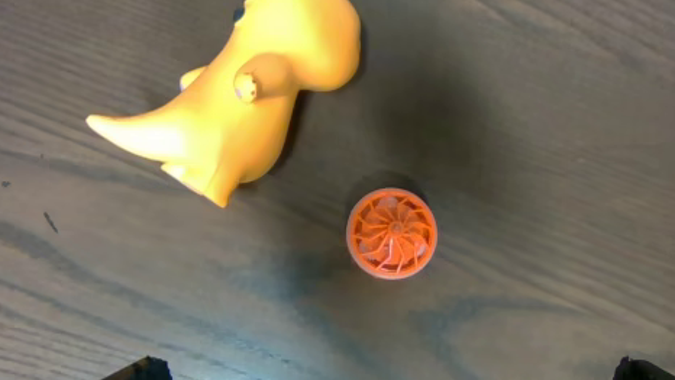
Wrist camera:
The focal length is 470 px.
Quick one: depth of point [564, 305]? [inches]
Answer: 11.0 inches
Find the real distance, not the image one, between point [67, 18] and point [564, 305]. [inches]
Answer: 14.0 inches
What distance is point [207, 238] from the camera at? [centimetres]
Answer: 28.2 centimetres
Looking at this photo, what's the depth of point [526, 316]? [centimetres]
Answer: 27.7 centimetres
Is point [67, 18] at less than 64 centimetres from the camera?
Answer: yes
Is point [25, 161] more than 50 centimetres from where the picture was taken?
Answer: no
